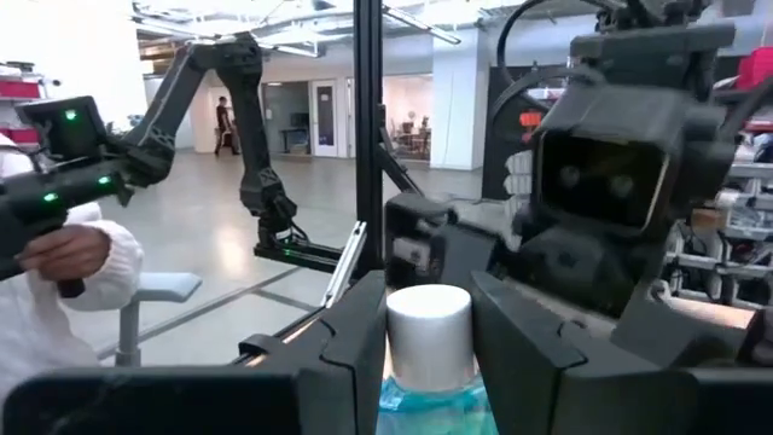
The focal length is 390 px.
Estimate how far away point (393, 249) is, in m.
0.20
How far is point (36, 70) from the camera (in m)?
3.98
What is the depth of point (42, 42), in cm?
399.6
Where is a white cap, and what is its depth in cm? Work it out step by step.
Pixel: (428, 308)
Opposite edges: (427, 285), (433, 392)
Apparent size = sqrt((433 - 427)^2 + (392 - 285)^2) = 107 px
Real size ≈ 2.6 cm
Distance from the camera = focal length * real size / apparent size = 390 * 2.6 / 107 = 9.5 cm
